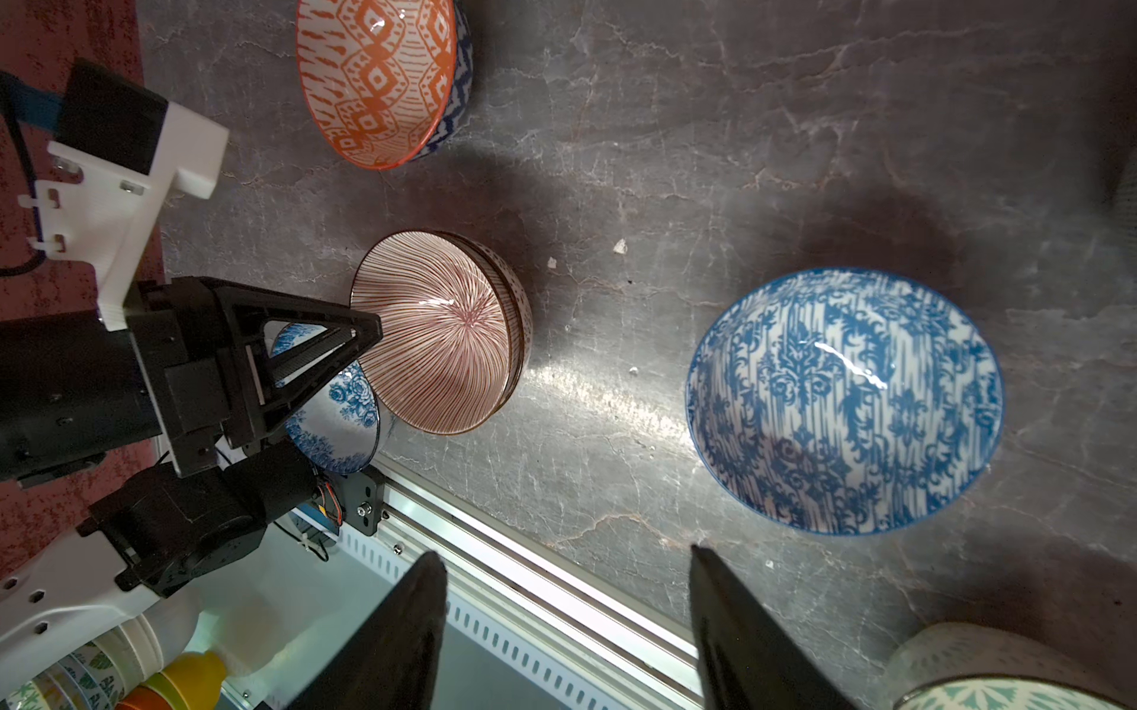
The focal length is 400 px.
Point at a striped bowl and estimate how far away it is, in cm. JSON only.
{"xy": [444, 365], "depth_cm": 27.6}
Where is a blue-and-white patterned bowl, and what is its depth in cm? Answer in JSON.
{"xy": [847, 378], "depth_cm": 21.1}
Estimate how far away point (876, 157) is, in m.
0.19
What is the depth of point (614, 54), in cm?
22.7
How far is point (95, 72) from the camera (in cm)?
14.5
